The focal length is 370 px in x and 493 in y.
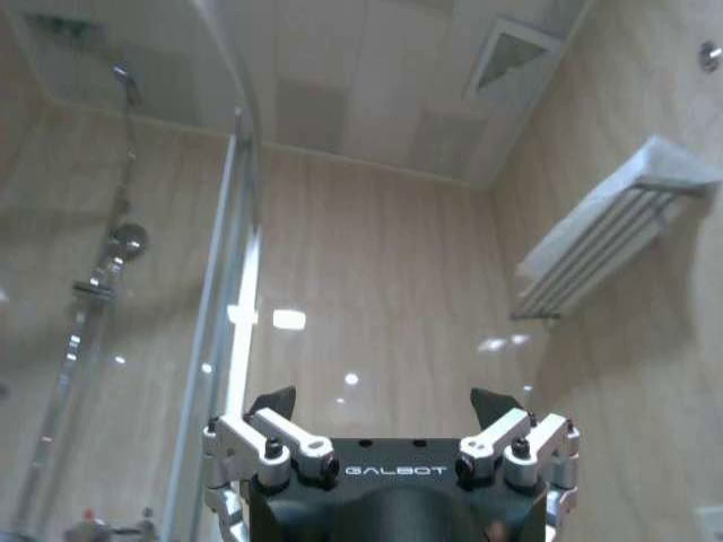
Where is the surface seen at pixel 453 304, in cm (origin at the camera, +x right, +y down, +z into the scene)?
(36.8, 9.5, 154.0)

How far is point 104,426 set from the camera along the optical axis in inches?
41.79

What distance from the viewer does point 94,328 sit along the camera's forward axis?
1137mm

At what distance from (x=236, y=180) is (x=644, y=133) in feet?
3.82

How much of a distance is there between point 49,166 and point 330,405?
47.16 inches

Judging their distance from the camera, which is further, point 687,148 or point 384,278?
point 384,278

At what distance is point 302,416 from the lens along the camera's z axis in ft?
3.96

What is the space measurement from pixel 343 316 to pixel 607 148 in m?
0.98

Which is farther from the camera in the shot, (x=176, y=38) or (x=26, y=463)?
(x=176, y=38)

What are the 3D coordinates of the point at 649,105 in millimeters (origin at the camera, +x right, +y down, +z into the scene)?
(800, -356, 1030)

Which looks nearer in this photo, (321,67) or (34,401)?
(34,401)

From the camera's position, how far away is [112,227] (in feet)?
4.18

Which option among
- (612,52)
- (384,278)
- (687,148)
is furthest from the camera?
(384,278)

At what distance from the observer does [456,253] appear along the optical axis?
5.437 feet

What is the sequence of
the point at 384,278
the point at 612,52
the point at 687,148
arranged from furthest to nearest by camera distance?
the point at 384,278 > the point at 612,52 > the point at 687,148

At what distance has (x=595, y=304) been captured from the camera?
3.822ft

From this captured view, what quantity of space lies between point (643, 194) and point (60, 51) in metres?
1.83

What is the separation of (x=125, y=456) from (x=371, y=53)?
1297 millimetres

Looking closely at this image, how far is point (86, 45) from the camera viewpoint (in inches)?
49.67

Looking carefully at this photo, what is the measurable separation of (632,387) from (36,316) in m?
1.77

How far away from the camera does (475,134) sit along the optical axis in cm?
165.0

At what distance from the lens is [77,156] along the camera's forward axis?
134.7 cm

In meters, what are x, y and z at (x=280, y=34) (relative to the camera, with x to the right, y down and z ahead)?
(-0.312, -0.656, 1.332)
